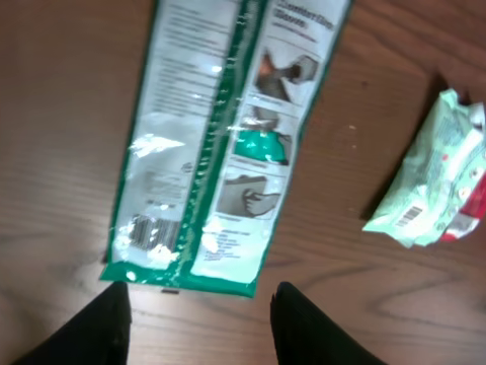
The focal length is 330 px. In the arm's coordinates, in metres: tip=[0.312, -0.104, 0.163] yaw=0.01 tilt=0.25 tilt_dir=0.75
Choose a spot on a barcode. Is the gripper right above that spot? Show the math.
Barcode: at (153, 232)
Where the gripper would land: (157, 167)
Gap right in the picture ≈ -0.005 m
Gap up in the picture ≈ -0.053 m
Picture right, in the arm's axes = (cos(yaw), sin(yaw)) = (cos(0.01), sin(0.01)) = (1.000, 0.010)
Picture up, in the arm's axes = (-sin(yaw), cos(yaw)) = (-0.010, 1.000)
Move = gap right × picture right + gap up × picture up = -0.005 × (1.000, 0.010) + (-0.053) × (-0.010, 1.000) = (-0.004, -0.053) m
Goal = tip + move = (0.312, -0.104) + (-0.004, -0.053) = (0.308, -0.157) m
Distance to move = √((-0.004)² + (-0.053)²) = 0.053 m
Lined up (within 0.02 m)? 0.053 ≥ 0.02, so no
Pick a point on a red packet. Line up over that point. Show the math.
Red packet: at (471, 214)
Where the gripper would land: (157, 167)
Gap right in the picture ≈ 0.287 m
Gap up in the picture ≈ -0.052 m
Picture right, in the arm's axes = (cos(yaw), sin(yaw)) = (cos(0.01), sin(0.01)) = (1.000, 0.010)
Picture up, in the arm's axes = (-sin(yaw), cos(yaw)) = (-0.010, 1.000)
Move = gap right × picture right + gap up × picture up = 0.287 × (1.000, 0.010) + (-0.052) × (-0.010, 1.000) = (0.288, -0.049) m
Goal = tip + move = (0.312, -0.104) + (0.288, -0.049) = (0.600, -0.153) m
Distance to move = √(0.288² + (-0.049)²) = 0.292 m
Already lined up (within 0.02 m)? 0.292 ≥ 0.02, so no
